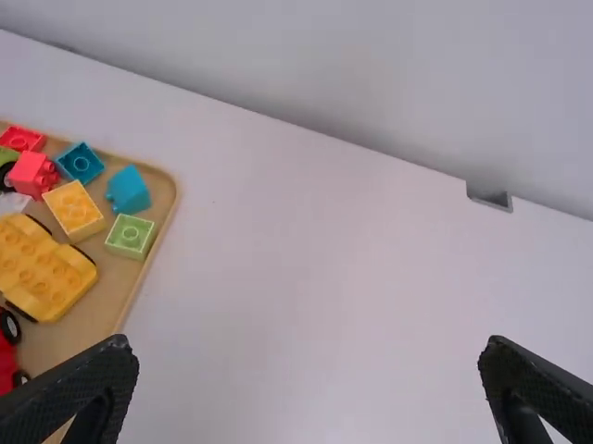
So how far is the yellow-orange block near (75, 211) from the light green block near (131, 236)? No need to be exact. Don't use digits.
Fifty-one millimetres.
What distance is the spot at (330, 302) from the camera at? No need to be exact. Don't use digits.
Three hundred fifty-three millimetres.
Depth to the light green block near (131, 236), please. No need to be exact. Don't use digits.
Three hundred twenty-four millimetres.
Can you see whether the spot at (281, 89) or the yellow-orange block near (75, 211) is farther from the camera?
The spot at (281, 89).
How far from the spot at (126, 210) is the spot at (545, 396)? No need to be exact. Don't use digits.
Three hundred fifty millimetres.
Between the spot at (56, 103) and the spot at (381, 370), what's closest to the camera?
The spot at (381, 370).
